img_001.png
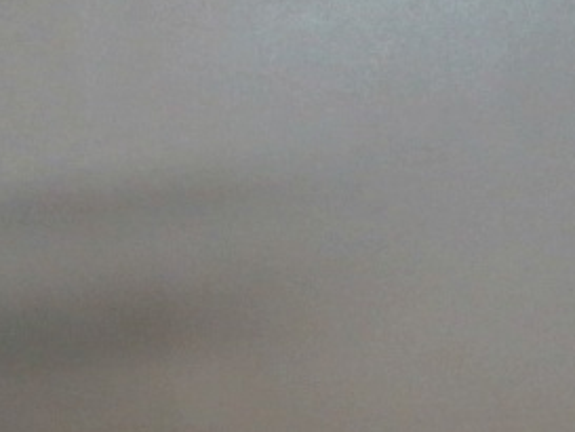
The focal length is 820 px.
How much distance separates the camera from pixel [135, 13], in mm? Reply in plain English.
Roughly 583 millimeters from the viewpoint.
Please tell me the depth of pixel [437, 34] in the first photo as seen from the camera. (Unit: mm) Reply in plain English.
It's about 588 millimeters away.
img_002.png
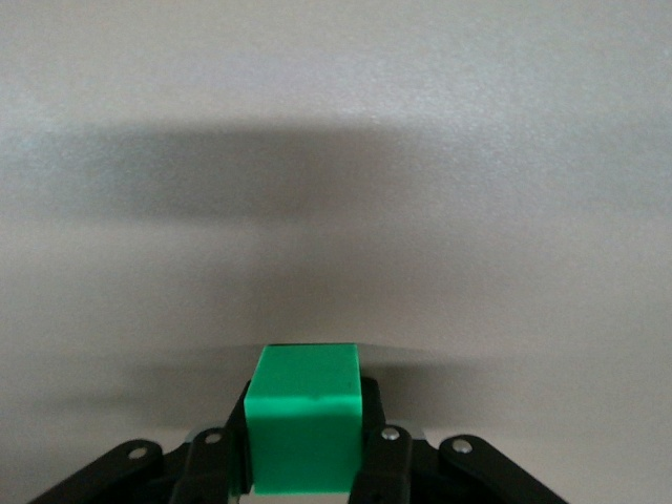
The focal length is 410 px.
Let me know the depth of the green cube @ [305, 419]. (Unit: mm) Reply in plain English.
Roughly 120 millimeters.
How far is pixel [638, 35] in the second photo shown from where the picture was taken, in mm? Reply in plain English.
Its depth is about 119 millimeters.
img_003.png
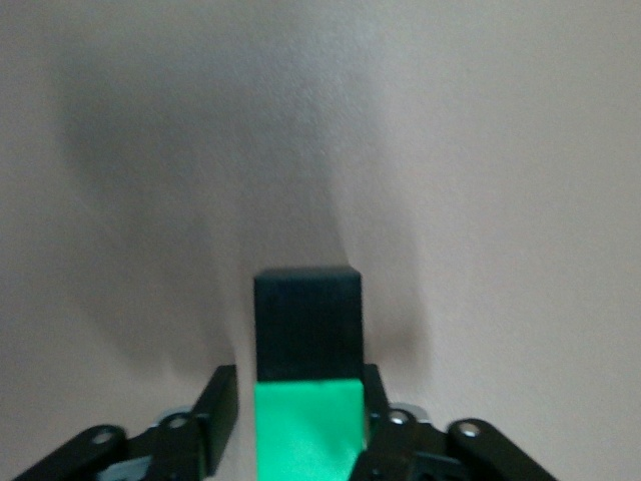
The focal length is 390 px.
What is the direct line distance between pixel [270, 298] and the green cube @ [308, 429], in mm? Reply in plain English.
Best guess: 42 millimeters.
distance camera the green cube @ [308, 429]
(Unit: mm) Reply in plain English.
About 120 millimeters from the camera.
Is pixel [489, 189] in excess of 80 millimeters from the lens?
yes
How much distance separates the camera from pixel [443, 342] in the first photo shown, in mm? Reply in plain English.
630 millimeters, roughly.
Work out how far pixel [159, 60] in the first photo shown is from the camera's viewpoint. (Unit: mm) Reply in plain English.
Looks like 589 millimeters.
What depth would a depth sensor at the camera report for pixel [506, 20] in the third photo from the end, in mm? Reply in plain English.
Around 587 millimeters.
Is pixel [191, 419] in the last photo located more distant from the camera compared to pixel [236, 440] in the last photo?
no
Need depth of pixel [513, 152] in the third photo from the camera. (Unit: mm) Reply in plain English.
That's 167 millimeters.
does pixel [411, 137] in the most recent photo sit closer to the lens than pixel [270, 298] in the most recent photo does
no
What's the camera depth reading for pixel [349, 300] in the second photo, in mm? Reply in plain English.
Close to 145 millimeters.
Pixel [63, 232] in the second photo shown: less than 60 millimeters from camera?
no
